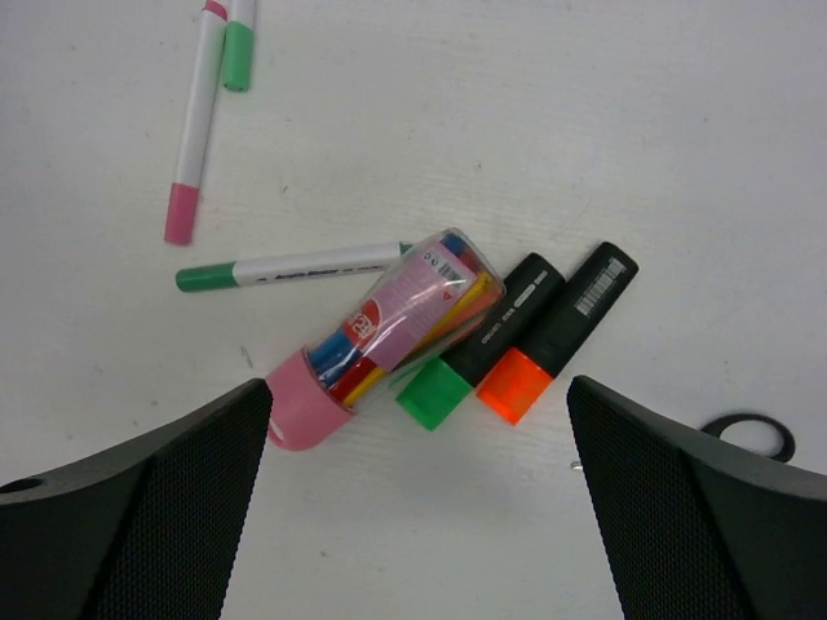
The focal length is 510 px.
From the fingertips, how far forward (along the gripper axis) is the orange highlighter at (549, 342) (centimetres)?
7.2 cm.
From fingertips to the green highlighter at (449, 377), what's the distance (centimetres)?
10.7 cm.
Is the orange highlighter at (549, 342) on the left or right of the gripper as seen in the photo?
Right.
